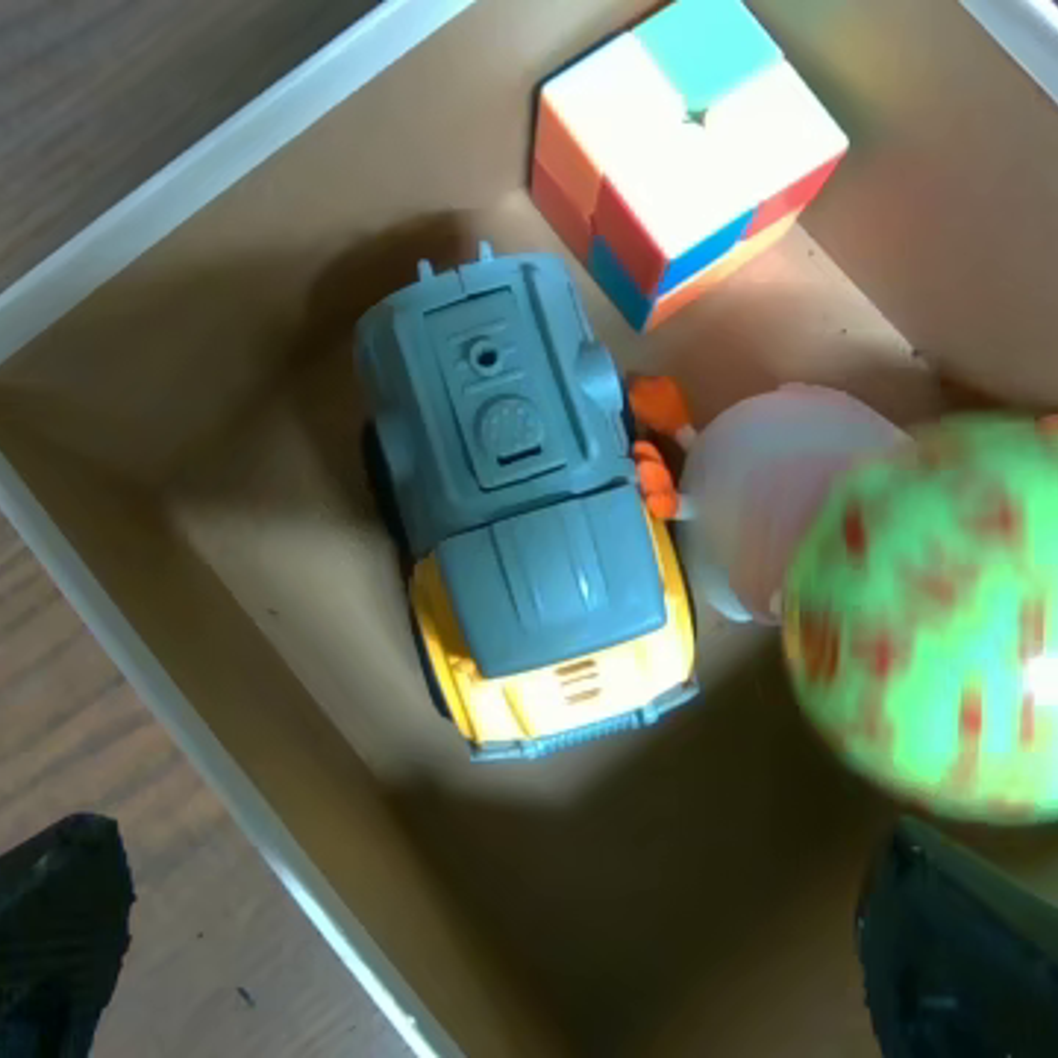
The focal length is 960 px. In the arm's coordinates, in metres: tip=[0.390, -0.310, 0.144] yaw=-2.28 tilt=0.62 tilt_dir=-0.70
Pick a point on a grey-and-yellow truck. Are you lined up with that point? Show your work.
Grey-and-yellow truck: pixel (515, 501)
Spot straight below the gripper: (475, 758)
Offset right in the picture: about 0.007 m
Offset up in the picture: about 0.052 m
Picture right, in the arm's axes = (cos(yaw), sin(yaw)) = (cos(-2.28), sin(-2.28)) = (-0.651, -0.759)
Picture up, in the arm's axes = (-sin(yaw), cos(yaw)) = (0.759, -0.651)
Move = offset right * picture right + offset up * picture up = 0.007 * (-0.651, -0.759) + 0.052 * (0.759, -0.651) = (0.035, -0.039) m
Target = tip + move = (0.390, -0.310) + (0.035, -0.039) = (0.425, -0.349) m
Length of the move = sqrt(0.035^2 + (-0.039)^2) = 0.052 m
Lined up (within 0.02 m)? 0.052 >= 0.02, so no
